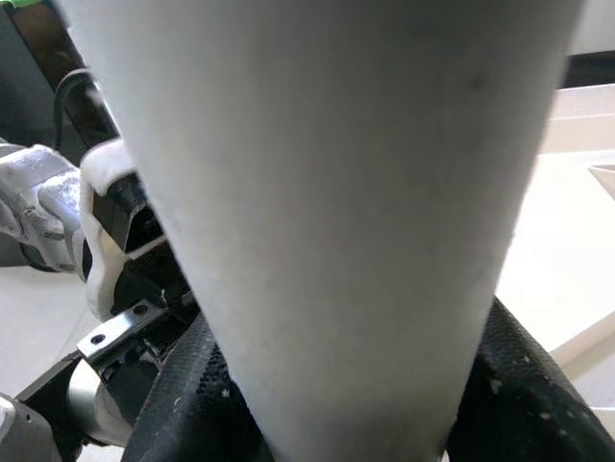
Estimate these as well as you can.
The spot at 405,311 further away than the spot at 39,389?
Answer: no
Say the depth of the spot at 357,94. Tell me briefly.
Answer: The camera is separated from the spot at 357,94 by 3.6 centimetres.
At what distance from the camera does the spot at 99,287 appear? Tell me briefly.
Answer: The spot at 99,287 lies at roughly 17.1 centimetres from the camera.
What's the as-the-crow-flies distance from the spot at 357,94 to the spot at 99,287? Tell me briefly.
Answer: Straight-line distance, the spot at 357,94 to the spot at 99,287: 17.1 centimetres.
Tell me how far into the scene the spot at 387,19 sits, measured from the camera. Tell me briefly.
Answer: The spot at 387,19 is at a depth of 3.4 centimetres.
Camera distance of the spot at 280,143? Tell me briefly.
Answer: From the lens, the spot at 280,143 is about 3.9 centimetres away.
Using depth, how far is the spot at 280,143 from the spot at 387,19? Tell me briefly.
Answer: The distance separating the spot at 280,143 and the spot at 387,19 is roughly 1.5 centimetres.
